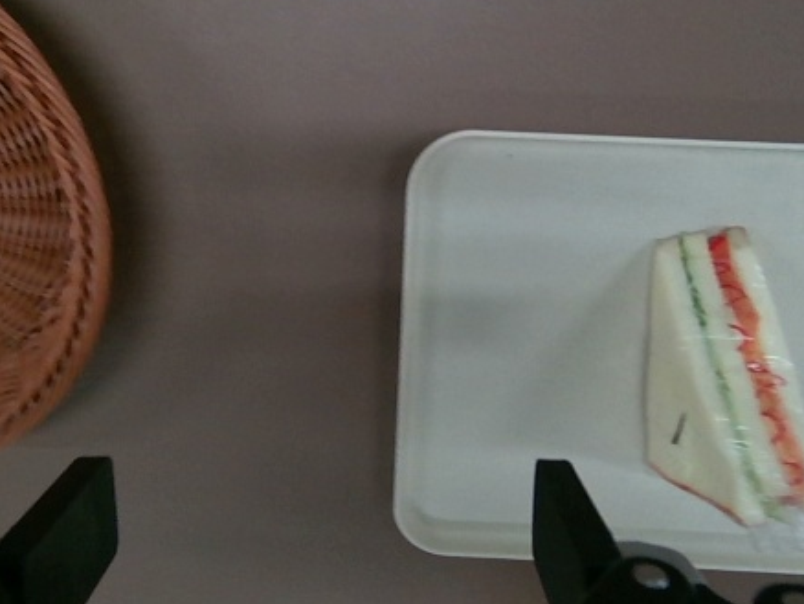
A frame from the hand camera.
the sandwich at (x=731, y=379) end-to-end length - 14.8 cm
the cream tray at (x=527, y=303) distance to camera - 40.5 cm
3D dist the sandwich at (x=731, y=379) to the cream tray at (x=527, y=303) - 11.1 cm
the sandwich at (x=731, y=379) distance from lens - 34.4 cm
